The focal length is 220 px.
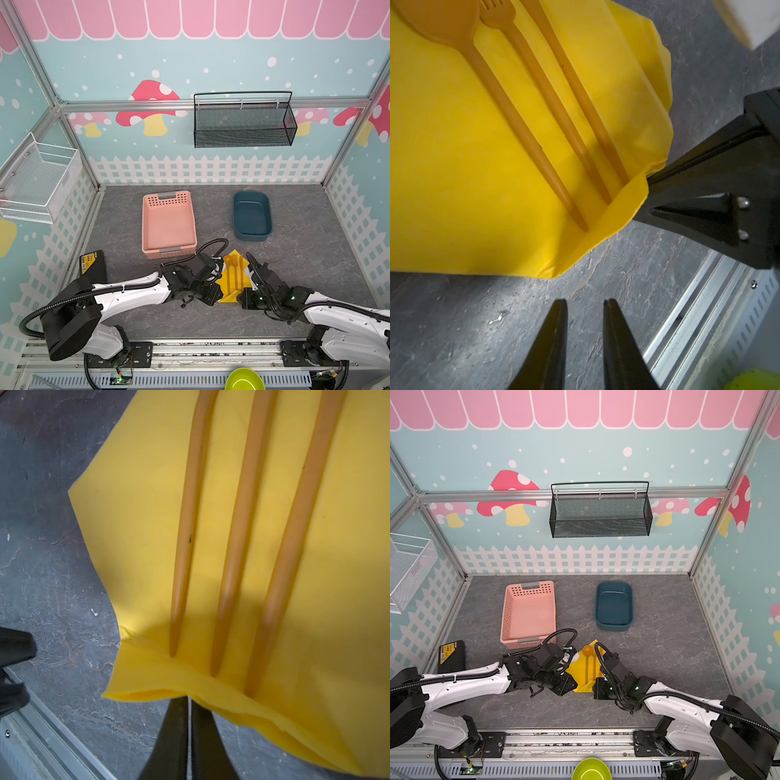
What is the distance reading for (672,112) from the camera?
203 millimetres

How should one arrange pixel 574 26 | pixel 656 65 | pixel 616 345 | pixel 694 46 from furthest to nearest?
1. pixel 694 46
2. pixel 656 65
3. pixel 574 26
4. pixel 616 345

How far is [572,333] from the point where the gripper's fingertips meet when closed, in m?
0.08

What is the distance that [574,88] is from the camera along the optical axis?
15.6cm

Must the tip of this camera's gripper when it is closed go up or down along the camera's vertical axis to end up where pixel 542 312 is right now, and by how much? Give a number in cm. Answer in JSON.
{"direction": "down", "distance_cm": 2.7}

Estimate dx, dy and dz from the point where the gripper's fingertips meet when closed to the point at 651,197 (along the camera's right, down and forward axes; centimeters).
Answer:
(4.0, -4.7, 3.4)

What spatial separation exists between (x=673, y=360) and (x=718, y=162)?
0.19m

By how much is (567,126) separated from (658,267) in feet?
0.46

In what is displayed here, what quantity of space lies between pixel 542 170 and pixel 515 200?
0.082ft

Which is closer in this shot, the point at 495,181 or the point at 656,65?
the point at 495,181

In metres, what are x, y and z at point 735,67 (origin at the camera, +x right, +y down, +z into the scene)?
(0.173, -0.137, 0.246)

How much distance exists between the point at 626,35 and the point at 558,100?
3.19 inches

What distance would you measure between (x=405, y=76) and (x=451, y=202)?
6.7 centimetres

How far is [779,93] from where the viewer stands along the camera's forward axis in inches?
4.56

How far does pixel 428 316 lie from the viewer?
12.4cm

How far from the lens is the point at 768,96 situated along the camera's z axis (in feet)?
0.38

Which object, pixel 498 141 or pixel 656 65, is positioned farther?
pixel 656 65

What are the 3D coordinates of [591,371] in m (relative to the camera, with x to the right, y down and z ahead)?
(0.005, 0.125, 0.170)

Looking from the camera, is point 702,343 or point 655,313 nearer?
point 655,313

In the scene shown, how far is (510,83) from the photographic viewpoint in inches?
5.38

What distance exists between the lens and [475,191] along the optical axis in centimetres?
13.0

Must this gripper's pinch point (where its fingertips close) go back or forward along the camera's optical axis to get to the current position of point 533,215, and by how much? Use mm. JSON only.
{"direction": "forward", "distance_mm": 50}

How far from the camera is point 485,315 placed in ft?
0.45

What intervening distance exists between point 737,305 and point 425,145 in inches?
12.71

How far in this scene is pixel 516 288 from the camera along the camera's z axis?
0.14m

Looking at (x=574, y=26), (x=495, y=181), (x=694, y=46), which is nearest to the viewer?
(x=495, y=181)

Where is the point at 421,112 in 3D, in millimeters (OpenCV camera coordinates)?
(-90, -42, 118)
